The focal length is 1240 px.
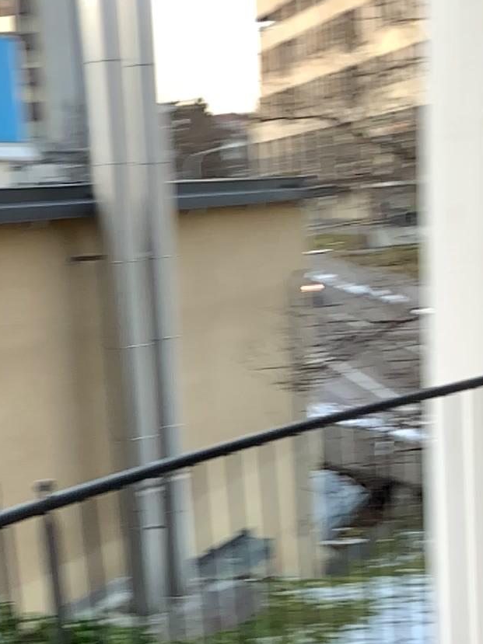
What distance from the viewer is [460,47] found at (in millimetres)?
4133

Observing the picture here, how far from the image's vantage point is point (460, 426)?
4.28 m

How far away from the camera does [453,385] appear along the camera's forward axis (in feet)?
13.8

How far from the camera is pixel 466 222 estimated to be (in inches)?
163

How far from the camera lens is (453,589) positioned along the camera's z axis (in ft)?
14.2
